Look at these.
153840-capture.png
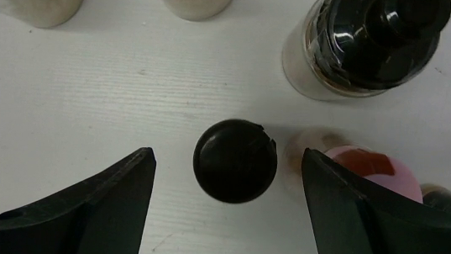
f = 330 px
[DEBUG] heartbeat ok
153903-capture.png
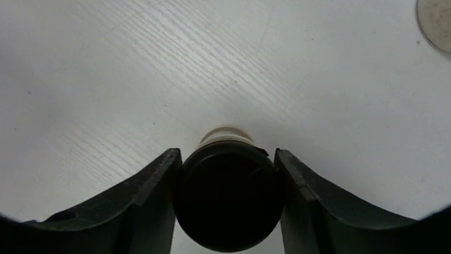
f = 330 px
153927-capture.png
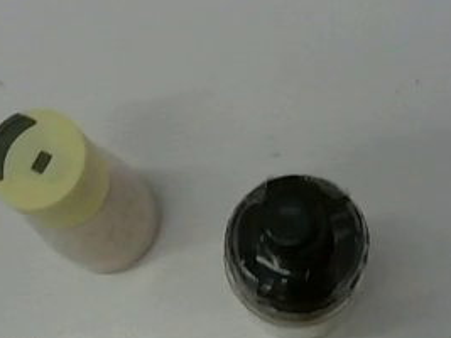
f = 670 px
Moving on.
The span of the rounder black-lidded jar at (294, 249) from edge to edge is 6 cm.
